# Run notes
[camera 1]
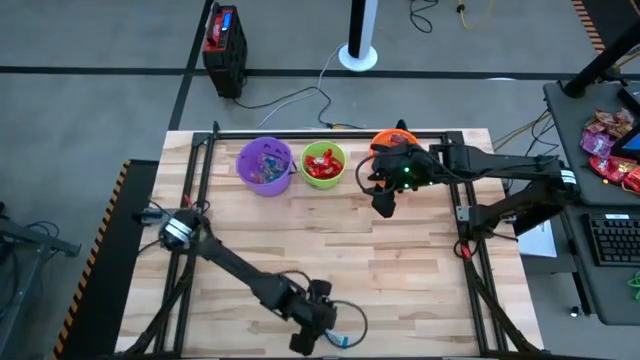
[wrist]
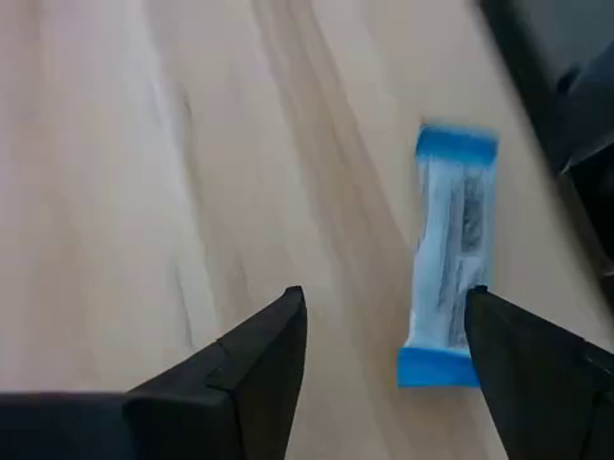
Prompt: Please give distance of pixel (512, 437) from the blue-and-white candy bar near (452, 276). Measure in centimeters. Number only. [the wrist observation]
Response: 7.0

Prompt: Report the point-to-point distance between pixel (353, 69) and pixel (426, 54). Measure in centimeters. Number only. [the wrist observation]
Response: 3.3

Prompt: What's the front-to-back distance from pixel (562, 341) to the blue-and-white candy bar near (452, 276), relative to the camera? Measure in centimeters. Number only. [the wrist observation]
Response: 7.3

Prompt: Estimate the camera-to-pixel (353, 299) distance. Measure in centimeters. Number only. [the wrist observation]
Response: 15.4

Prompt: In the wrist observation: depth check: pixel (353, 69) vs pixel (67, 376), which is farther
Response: pixel (353, 69)

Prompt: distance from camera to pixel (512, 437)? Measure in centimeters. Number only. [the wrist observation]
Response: 7.9

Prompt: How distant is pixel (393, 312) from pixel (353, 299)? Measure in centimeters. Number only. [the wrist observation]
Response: 1.6

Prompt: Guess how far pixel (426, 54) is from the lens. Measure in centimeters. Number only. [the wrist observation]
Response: 17.7

